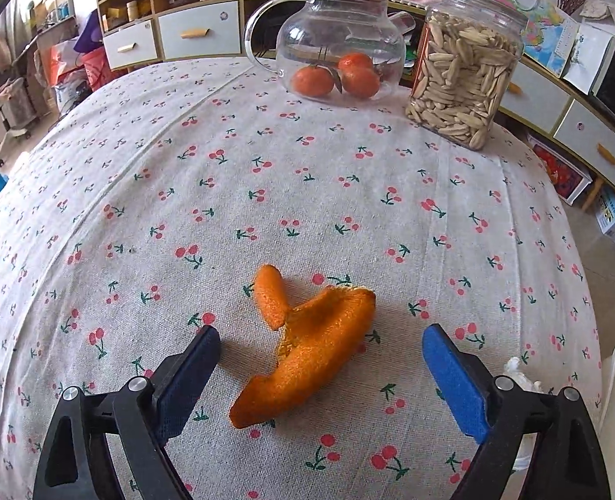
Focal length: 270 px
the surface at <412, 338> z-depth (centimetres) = 11.7
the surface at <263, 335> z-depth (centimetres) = 11.7
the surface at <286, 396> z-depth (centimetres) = 9.0
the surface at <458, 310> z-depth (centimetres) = 12.4
